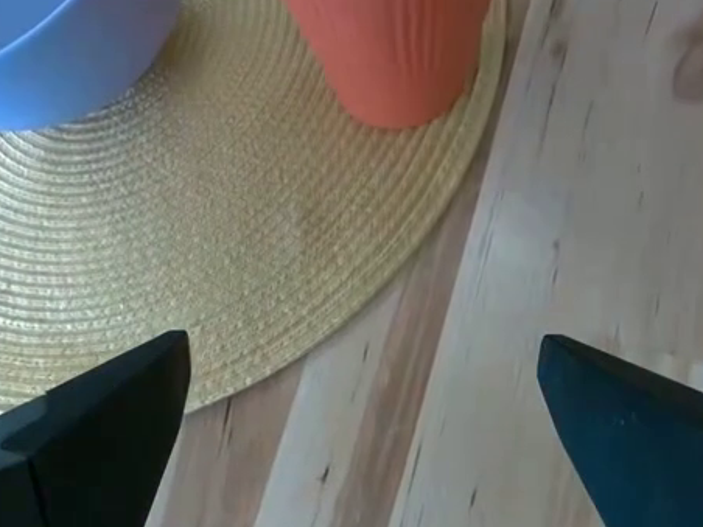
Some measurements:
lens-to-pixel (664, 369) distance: 17.0 centimetres
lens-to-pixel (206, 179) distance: 21.3 centimetres
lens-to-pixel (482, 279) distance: 18.7 centimetres
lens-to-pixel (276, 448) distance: 17.9 centimetres
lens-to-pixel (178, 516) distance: 17.6 centimetres
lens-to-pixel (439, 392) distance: 17.7 centimetres
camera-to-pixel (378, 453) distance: 17.4 centimetres
